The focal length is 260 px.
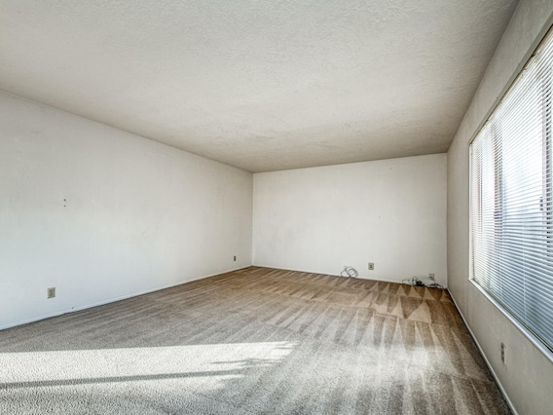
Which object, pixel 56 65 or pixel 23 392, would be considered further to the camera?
pixel 56 65

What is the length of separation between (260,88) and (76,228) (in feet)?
9.50

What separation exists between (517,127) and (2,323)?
15.9 feet

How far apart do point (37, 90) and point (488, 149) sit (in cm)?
438

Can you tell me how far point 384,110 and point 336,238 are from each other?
10.6 feet

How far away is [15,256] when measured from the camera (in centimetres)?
279

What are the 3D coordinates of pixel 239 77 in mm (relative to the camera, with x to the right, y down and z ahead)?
(-331, -1166, 2348)

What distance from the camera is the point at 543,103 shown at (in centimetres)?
138

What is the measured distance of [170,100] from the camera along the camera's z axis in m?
2.83

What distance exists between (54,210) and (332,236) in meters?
4.77

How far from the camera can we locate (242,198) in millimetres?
6407

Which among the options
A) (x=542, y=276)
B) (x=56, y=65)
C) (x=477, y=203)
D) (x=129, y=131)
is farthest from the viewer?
(x=129, y=131)

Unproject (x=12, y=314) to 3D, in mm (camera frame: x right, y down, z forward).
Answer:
(-2838, 1144, 2756)

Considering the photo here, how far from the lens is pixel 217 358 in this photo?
224cm

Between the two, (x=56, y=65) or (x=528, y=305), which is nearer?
(x=528, y=305)

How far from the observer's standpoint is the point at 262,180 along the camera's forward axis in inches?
264

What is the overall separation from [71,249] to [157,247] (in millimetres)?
1228

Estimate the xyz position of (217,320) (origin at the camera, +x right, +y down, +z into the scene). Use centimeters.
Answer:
(-70, 133, 309)

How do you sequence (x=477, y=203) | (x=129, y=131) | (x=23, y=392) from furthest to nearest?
(x=129, y=131) → (x=477, y=203) → (x=23, y=392)

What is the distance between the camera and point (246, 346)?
2461 millimetres

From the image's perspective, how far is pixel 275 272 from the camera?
5945mm

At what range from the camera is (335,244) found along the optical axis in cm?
575

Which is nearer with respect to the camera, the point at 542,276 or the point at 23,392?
the point at 542,276
